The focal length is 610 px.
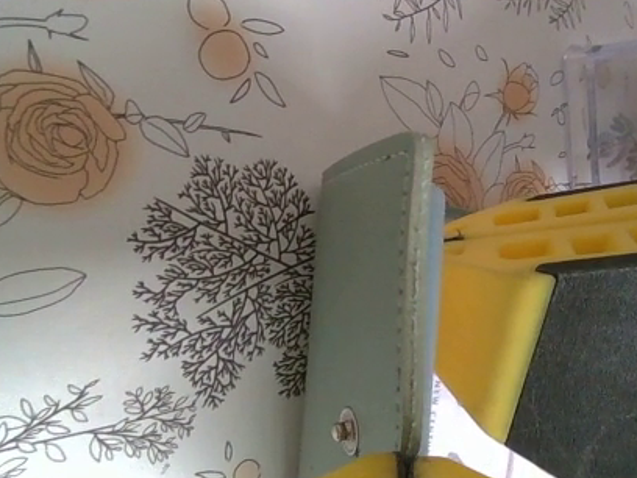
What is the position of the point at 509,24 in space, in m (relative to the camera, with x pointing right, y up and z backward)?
(0.063, 0.071, -0.197)

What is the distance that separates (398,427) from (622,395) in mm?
41

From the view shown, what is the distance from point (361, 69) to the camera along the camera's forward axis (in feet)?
0.548

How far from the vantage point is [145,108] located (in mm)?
138

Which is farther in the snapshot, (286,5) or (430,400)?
(286,5)

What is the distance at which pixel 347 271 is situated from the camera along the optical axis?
0.121 m

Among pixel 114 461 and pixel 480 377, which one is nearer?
pixel 480 377

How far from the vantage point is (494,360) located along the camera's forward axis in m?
0.103

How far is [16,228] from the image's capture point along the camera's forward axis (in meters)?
0.126

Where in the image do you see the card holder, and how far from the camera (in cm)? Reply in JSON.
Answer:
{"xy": [366, 311], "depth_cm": 10.8}

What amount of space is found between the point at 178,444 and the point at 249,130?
7.6 cm

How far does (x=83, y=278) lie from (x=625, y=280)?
10.6 centimetres

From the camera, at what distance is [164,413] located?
0.143 meters

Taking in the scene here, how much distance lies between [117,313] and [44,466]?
3.4 centimetres

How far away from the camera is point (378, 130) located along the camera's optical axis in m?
0.171

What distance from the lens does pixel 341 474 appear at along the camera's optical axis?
0.267 feet

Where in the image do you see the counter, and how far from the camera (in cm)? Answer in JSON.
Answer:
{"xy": [77, 280], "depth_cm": 13.2}

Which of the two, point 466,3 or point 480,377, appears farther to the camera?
point 466,3

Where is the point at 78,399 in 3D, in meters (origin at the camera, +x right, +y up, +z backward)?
(-0.050, -0.034, -0.133)
